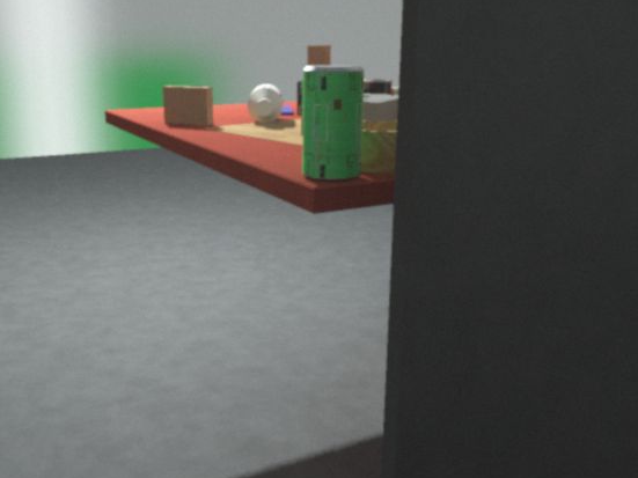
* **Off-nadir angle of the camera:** 74 deg
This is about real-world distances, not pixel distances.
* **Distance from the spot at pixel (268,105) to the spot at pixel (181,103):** 0.165 m
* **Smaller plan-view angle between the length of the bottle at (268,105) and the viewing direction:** 3 deg
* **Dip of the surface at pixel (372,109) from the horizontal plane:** 89 deg
